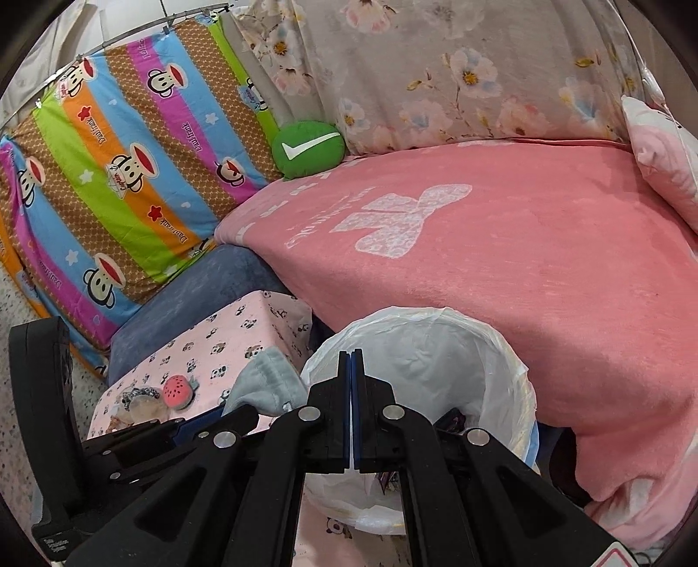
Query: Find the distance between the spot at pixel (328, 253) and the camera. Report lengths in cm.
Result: 49
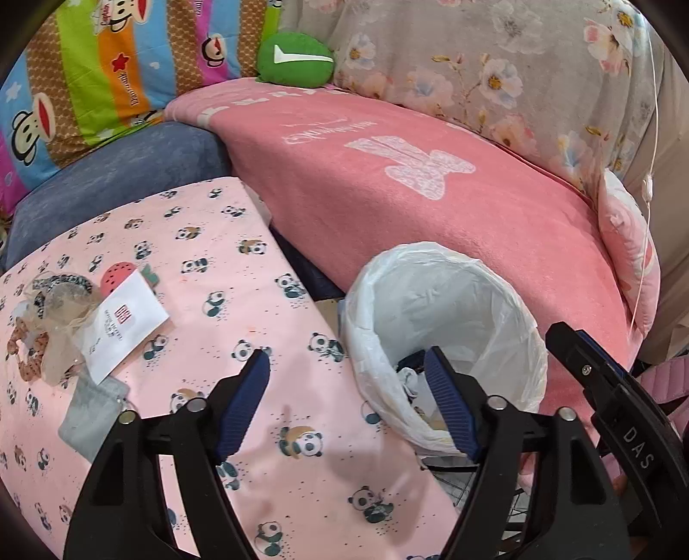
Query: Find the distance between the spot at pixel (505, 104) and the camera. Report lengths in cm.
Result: 63
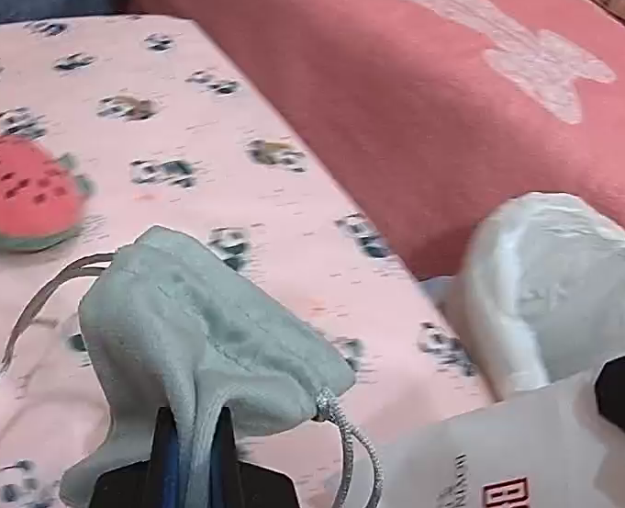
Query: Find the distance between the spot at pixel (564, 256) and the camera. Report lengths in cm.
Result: 42
